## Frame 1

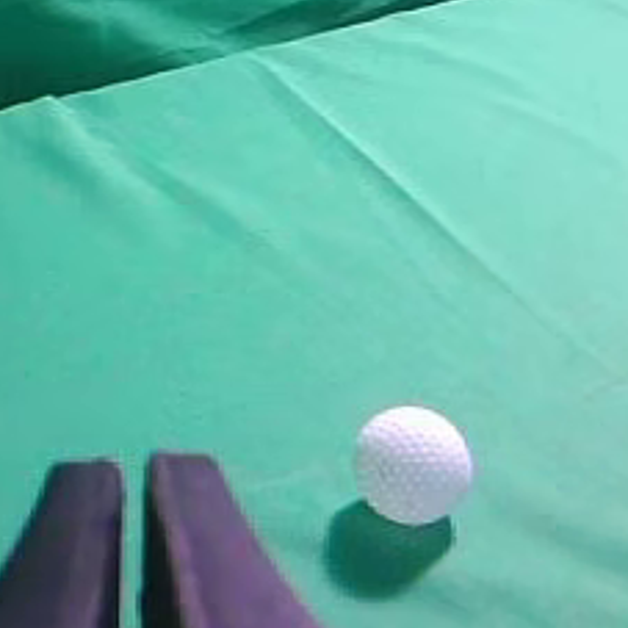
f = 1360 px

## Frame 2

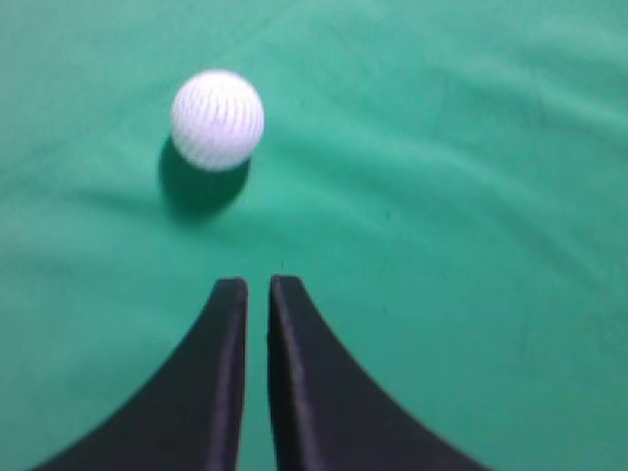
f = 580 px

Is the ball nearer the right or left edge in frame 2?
left
